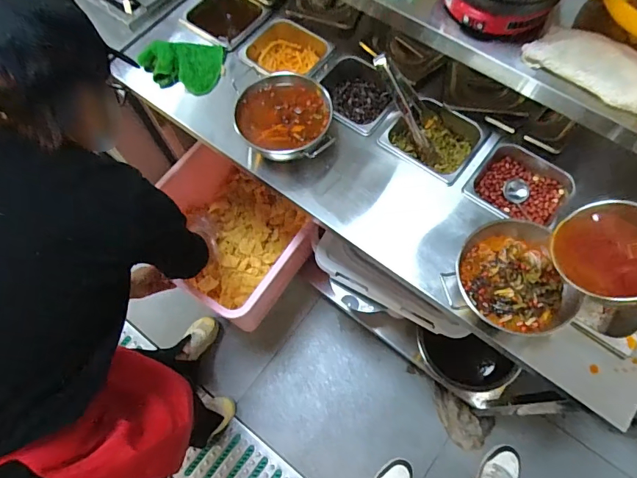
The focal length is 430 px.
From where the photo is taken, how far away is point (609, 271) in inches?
21.87

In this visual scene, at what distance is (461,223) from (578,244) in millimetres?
253

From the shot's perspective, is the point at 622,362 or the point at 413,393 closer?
the point at 622,362

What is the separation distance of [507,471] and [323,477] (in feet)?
1.742

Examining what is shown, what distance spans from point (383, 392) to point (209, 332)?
2.016ft

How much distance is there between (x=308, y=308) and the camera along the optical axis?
1.494m

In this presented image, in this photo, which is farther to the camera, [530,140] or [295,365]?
[295,365]

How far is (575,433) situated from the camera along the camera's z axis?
1316 millimetres

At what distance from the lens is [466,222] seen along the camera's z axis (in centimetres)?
81.9

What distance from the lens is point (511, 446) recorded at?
1305 mm

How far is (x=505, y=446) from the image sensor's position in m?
1.274

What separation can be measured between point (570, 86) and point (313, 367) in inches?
43.58

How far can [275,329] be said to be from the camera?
148.0cm

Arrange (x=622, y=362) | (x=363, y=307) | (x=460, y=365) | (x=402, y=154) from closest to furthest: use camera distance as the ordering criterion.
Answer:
(x=622, y=362)
(x=402, y=154)
(x=363, y=307)
(x=460, y=365)

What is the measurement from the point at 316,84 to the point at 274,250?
584 mm

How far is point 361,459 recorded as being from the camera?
1345 millimetres

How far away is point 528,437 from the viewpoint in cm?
130.8

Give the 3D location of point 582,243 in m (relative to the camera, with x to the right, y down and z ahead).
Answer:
(0.355, 0.006, 0.584)

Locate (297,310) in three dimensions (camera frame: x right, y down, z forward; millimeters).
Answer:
(-74, 247, 1493)

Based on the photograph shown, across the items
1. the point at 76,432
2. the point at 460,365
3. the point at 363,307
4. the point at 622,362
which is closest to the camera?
the point at 76,432

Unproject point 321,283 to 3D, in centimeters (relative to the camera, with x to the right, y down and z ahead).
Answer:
(1.0, 15.3, 148.7)

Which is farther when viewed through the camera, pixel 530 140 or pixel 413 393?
pixel 413 393

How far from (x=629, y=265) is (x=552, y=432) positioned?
0.996 metres
